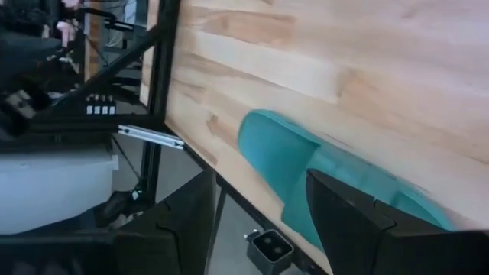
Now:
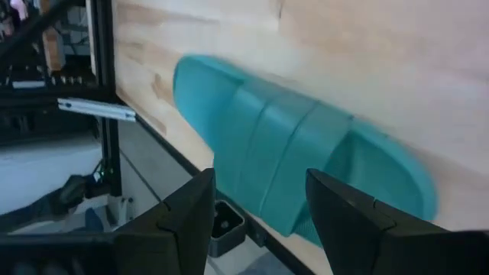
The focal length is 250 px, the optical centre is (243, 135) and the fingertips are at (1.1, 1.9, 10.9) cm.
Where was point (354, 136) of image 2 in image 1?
[400, 194]
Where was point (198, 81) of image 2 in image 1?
[266, 133]
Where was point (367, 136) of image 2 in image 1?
[407, 194]
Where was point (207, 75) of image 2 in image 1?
[277, 131]
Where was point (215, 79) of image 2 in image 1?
[285, 136]
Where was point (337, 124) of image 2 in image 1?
[388, 185]
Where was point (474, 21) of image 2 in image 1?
out of view
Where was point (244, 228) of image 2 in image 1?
[292, 254]
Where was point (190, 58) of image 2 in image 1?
[261, 114]
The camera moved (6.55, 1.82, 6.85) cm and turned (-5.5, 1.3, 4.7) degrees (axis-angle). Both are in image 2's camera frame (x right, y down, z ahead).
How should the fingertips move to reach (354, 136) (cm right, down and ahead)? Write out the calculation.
In image 1: (400, 194)
Lens distortion: small
Without the rotation = (400, 194) rotated by (5.5, -1.3, -4.7) degrees = (393, 156)
Shift in x = 393 − 354 = 39 px
Pixels from centre = 393 − 243 = 150 px
Depth = (focal length × move right − pixels from centre × move ahead) ÷ shift = (250 × 6.55 − 150 × 6.85) ÷ 39 = (1637.5 − 1027.5) ÷ 39 = 610 ÷ 39 = 15.6 cm
Right of the camera = (x − centre x) × depth ÷ focal length = (354 − 243) × 15.6 ÷ 250 = 6.9 cm
Down from the camera = (y − centre y) × depth ÷ focal length = (136 − 135) × 15.6 ÷ 250 = 0.1 cm
From the fingertips = (right, down, depth) − fingertips = (6.9, 0.1, 15.6) − (1.1, 1.9, 10.9) = (5.8, -1.8, 4.7) cm
Between the fingers? no
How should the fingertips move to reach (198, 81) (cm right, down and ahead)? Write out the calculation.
In image 1: (266, 133)
Lens distortion: small
Without the rotation = (266, 133) rotated by (5.5, -1.3, -4.7) degrees = (259, 107)
Shift in x = 259 − 198 = 61 px
Pixels from centre = 259 − 243 = 16 px
Depth = (focal length × move right − pixels from centre × move ahead) ÷ shift = (250 × 6.55 − 16 × 6.85) ÷ 61 = (1637.5 − 109.6) ÷ 61 = 1527.9 ÷ 61 = 25.0 cm
Right of the camera = (x − centre x) × depth ÷ focal length = (198 − 243) × 25.0 ÷ 250 = -4.5 cm
Down from the camera = (y − centre y) × depth ÷ focal length = (81 − 135) × 25.0 ÷ 250 = -5.4 cm
From the fingertips = (right, down, depth) − fingertips = (-4.5, -5.4, 25.0) − (1.1, 1.9, 10.9) = (-5.6, -7.3, 14.1) cm
Between the fingers? no
